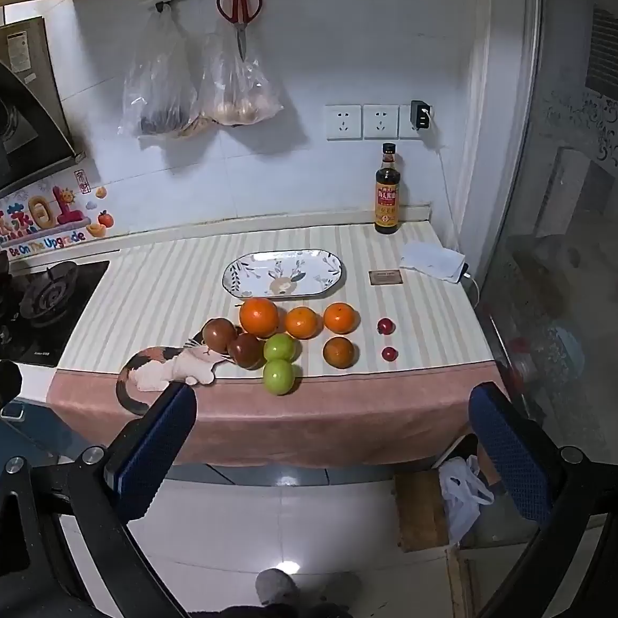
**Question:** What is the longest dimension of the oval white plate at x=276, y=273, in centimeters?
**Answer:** It's 28.1 centimeters long.

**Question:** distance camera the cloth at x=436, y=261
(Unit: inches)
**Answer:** Its depth is about 30.0 inches.

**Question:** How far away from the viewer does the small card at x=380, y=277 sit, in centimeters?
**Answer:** 76.0 centimeters or so.

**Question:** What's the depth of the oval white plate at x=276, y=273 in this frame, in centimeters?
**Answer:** I'd say 77.7 centimeters.

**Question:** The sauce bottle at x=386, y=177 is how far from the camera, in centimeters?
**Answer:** About 77.1 centimeters.

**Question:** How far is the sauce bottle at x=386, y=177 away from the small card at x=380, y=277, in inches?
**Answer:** About 9.8 inches, straight-line.

